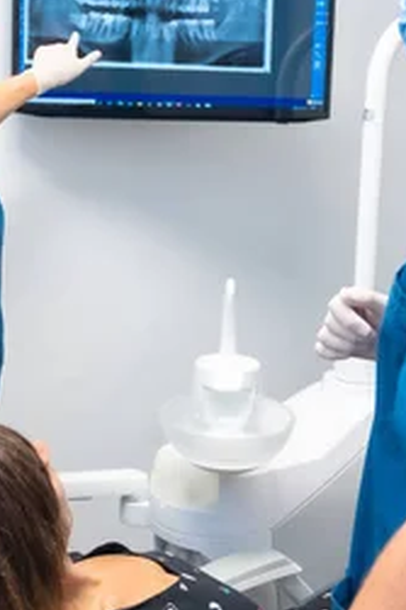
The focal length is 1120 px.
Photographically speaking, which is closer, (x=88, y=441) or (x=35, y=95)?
(x=35, y=95)

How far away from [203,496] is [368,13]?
1090 mm

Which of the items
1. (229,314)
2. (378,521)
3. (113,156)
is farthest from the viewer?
(113,156)

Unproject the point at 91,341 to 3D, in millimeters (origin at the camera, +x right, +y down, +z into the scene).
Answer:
(-207, 67, 2084)

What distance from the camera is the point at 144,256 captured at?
6.91 ft

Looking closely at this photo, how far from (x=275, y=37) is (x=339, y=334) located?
808 mm

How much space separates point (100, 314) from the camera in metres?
2.08

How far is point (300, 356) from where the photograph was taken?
2345mm

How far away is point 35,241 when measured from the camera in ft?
6.50

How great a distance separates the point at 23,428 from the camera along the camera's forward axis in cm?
206

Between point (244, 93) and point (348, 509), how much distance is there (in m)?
0.73

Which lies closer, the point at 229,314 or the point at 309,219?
the point at 229,314

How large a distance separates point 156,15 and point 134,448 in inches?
32.7

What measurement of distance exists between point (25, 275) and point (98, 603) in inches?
34.4

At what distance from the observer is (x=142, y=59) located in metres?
1.88

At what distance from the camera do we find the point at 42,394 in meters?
2.06

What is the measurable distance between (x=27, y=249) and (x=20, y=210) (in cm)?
7

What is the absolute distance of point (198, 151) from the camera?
6.95 feet

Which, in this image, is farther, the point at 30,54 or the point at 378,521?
the point at 30,54

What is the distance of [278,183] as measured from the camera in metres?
2.22

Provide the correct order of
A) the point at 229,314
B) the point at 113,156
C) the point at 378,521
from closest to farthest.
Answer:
the point at 378,521, the point at 229,314, the point at 113,156

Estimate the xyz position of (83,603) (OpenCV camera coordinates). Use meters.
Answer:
(-0.13, 0.32, 1.22)

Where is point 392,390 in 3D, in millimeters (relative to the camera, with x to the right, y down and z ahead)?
(151, 67, 915)
